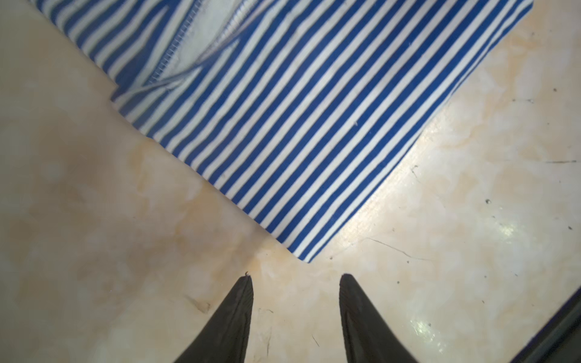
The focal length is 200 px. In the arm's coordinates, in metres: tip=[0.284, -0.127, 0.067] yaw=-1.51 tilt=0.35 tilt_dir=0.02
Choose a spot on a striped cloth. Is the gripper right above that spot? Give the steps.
Striped cloth: at (291, 95)
Where the gripper would land: (289, 239)
Offset right in the image ≈ 0.002 m
Offset up in the image ≈ 0.096 m
Image right, in the arm's axes = (cos(yaw), sin(yaw)) = (cos(-1.51), sin(-1.51)) = (0.061, -0.998)
Image up, in the arm's axes = (-sin(yaw), cos(yaw)) = (0.998, 0.061)
Move = offset right * image right + offset up * image up = 0.002 * (0.061, -0.998) + 0.096 * (0.998, 0.061) = (0.096, 0.004) m
Goal = tip + move = (0.284, -0.127) + (0.096, 0.004) = (0.380, -0.123) m
Length of the move = sqrt(0.096^2 + 0.004^2) = 0.096 m
Lined up (within 0.02 m)? 0.096 >= 0.02, so no
